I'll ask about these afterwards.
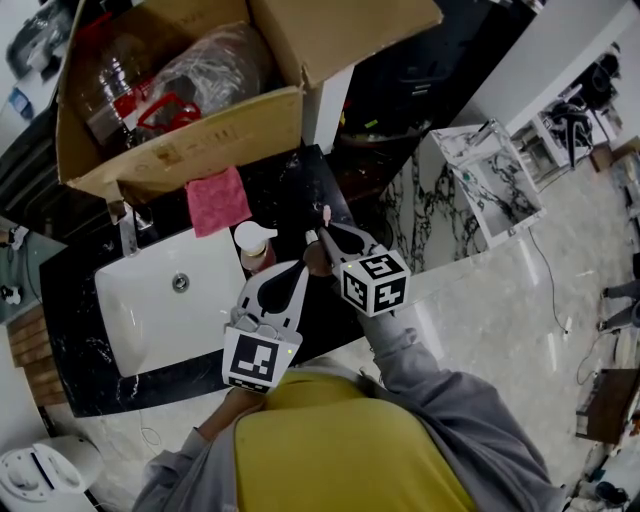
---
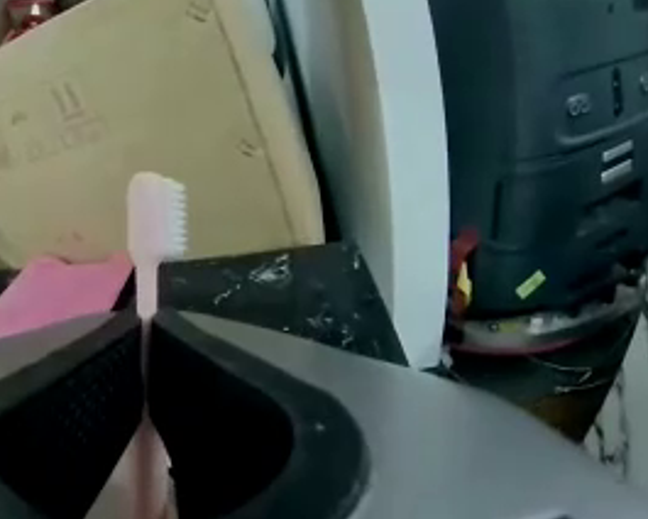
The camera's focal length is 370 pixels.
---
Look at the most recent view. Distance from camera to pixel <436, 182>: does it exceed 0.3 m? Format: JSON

{"answer": true}

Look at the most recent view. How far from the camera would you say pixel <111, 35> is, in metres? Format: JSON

{"answer_m": 0.212}

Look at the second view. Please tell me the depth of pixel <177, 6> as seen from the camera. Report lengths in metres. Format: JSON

{"answer_m": 0.211}

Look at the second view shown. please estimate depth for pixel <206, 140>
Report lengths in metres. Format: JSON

{"answer_m": 0.286}

